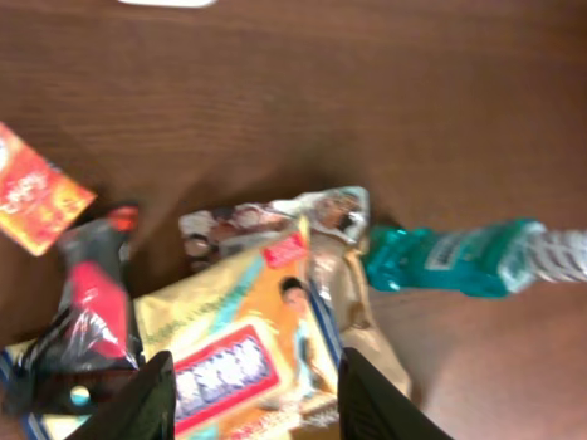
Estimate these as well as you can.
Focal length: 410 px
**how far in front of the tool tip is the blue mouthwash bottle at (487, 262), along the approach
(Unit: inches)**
approximately 6.6 inches

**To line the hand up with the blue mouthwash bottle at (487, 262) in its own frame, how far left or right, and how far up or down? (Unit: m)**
0.156 metres to the right and 0.072 metres down

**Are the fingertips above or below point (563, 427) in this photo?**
above

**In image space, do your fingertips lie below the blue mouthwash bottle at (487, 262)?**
yes

